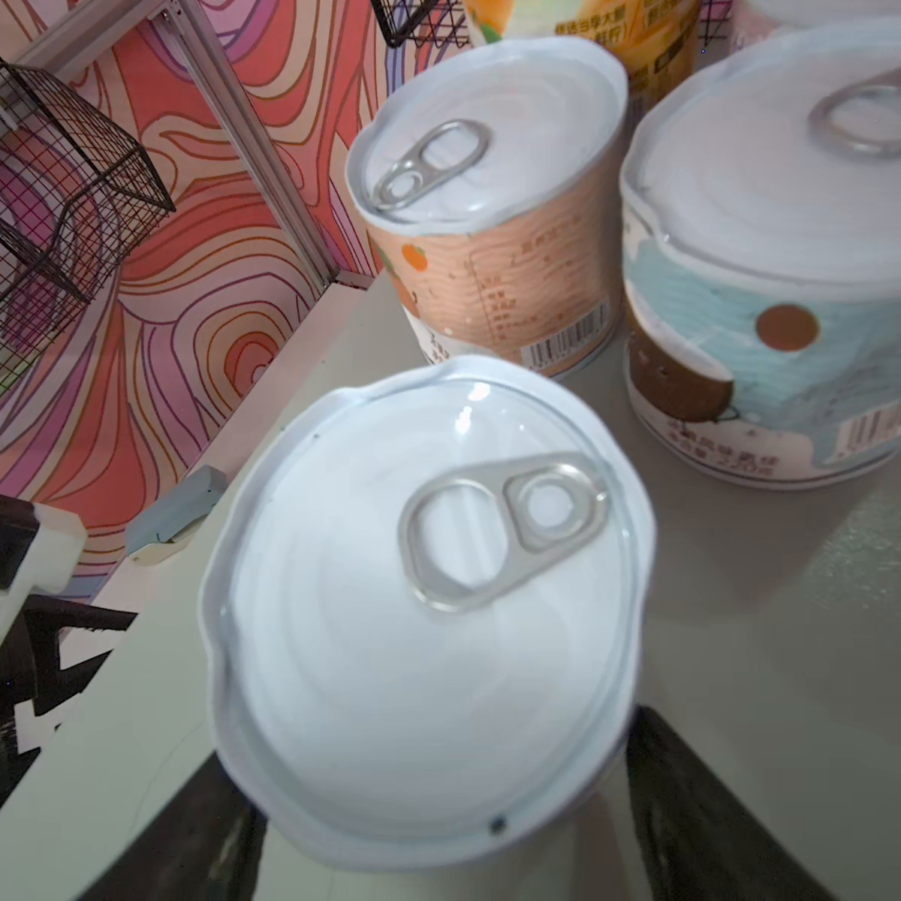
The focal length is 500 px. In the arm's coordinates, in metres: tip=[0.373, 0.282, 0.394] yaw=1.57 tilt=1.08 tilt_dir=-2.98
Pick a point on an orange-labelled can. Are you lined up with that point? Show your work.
Orange-labelled can: pixel (498, 257)
Going straight down, the gripper lands at: (472, 751)
Gap right in the image ≈ 0.023 m
Gap up in the image ≈ 0.094 m
Image right, in the arm's axes = (cos(yaw), sin(yaw)) = (cos(1.57), sin(1.57)) = (0.001, 1.000)
Image up, in the arm's axes = (-sin(yaw), cos(yaw)) = (-1.000, 0.001)
Move = gap right × image right + gap up × image up = 0.023 × (0.001, 1.000) + 0.094 × (-1.000, 0.001) = (-0.094, 0.023) m
New position = tip + move = (0.373, 0.282) + (-0.094, 0.023) = (0.279, 0.305) m
Length of the move = √((-0.094)² + 0.023²) = 0.097 m
Lined up (within 0.02 m)? 0.097 ≥ 0.02, so no
